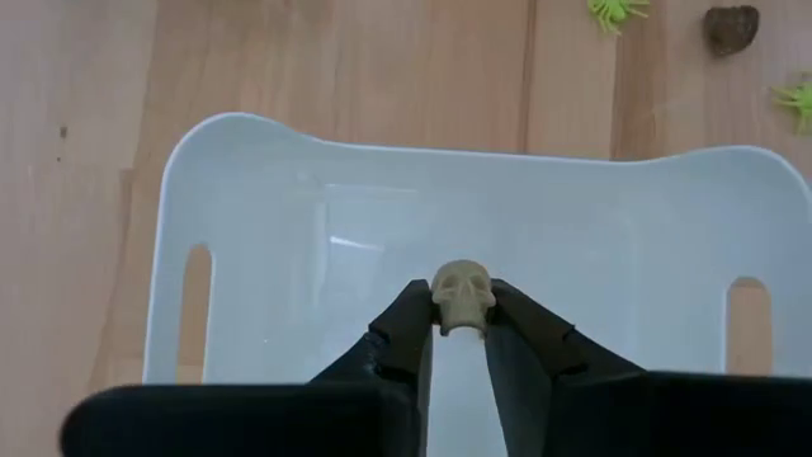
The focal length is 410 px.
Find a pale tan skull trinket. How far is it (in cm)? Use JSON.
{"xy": [459, 292], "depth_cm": 9.4}
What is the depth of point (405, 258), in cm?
20.0
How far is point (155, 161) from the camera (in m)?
0.202
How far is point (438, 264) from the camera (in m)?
0.200
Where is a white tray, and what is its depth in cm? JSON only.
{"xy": [274, 254], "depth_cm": 20.0}
